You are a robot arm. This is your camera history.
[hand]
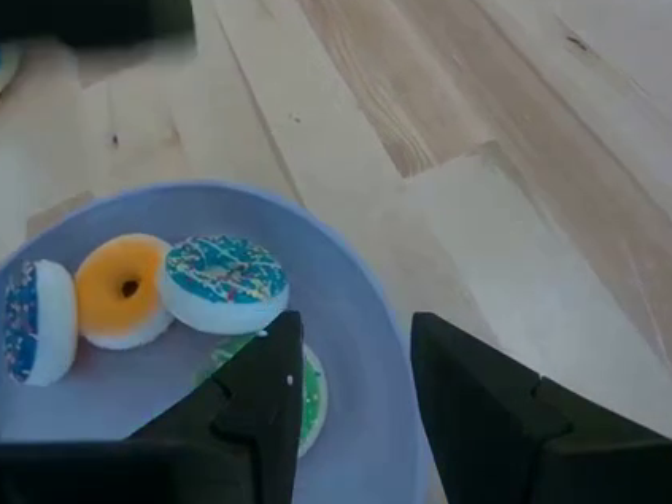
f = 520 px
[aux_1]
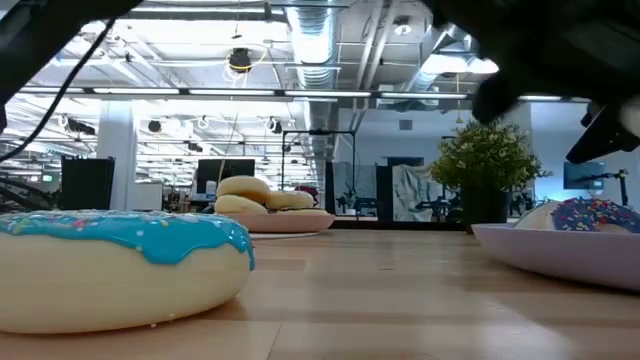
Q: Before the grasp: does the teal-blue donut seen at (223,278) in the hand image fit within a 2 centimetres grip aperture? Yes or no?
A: No
